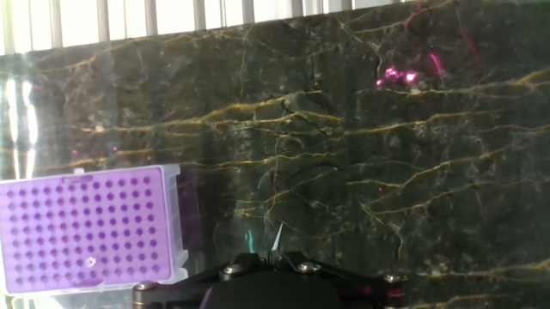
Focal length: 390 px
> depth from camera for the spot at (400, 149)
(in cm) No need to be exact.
31 centimeters.
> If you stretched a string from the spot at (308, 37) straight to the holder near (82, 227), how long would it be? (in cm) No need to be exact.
22 centimeters.
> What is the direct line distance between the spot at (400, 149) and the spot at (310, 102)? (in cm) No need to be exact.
8 centimeters.
